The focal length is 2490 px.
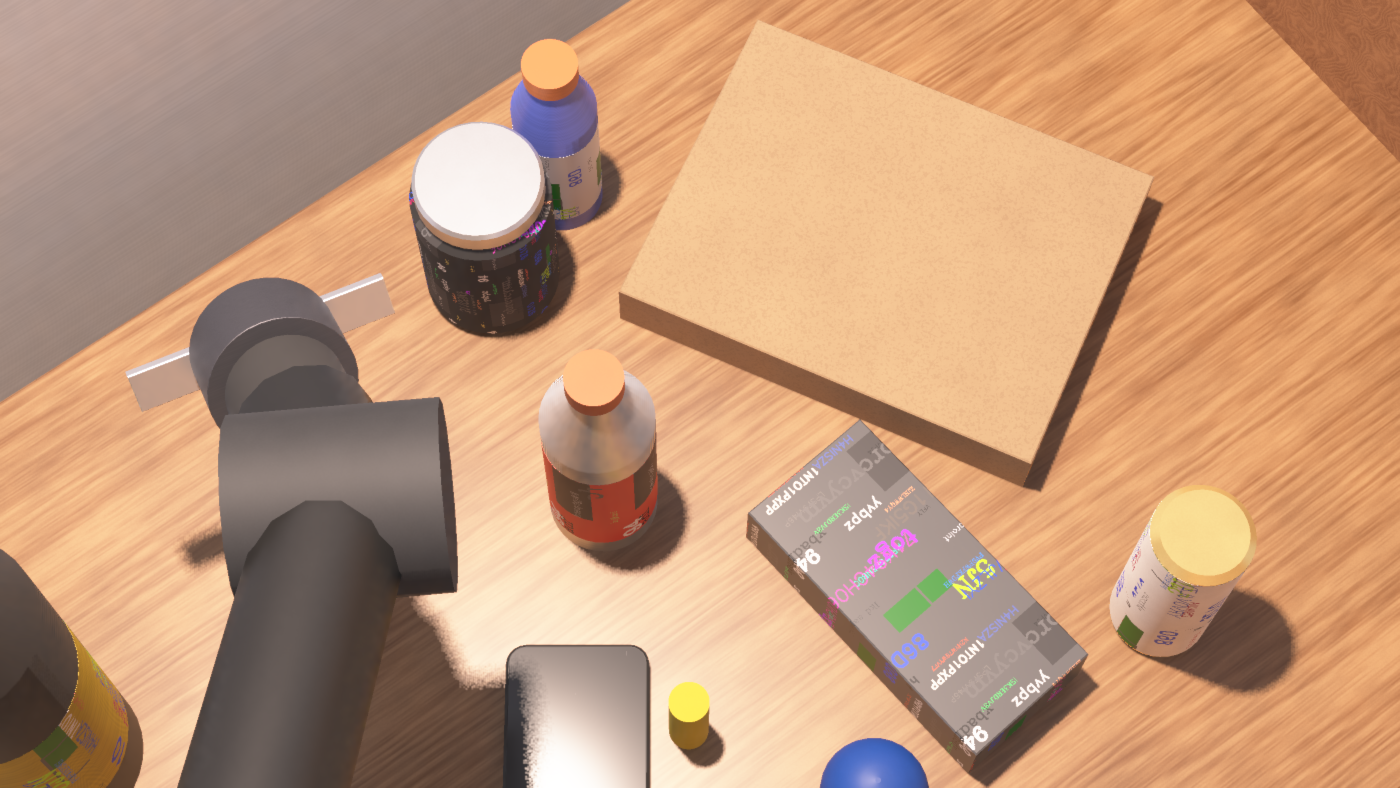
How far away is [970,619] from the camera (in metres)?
1.312

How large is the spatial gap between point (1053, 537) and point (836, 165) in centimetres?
24.3

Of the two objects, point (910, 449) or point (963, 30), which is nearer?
point (910, 449)

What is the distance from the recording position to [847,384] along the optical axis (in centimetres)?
136.6

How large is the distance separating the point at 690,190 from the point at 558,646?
27.0 cm

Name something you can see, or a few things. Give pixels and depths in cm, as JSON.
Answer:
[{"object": "box", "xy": [914, 595], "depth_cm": 131.7}]

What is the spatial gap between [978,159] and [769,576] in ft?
0.879

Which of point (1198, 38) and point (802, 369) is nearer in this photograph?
point (802, 369)

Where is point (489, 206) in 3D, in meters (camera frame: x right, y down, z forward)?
(-0.111, -0.099, 1.310)

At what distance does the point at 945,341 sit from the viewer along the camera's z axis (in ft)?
4.513

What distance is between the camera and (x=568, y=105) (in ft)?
4.351

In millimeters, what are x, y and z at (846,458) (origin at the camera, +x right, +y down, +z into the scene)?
(79, 35, 1346)

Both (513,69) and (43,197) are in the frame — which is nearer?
(43,197)

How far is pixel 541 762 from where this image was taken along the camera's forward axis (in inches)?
51.79

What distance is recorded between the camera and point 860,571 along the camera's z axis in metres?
1.322

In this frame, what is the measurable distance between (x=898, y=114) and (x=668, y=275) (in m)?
0.166

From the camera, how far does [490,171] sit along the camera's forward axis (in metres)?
1.318

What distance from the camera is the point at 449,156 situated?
1.321 meters
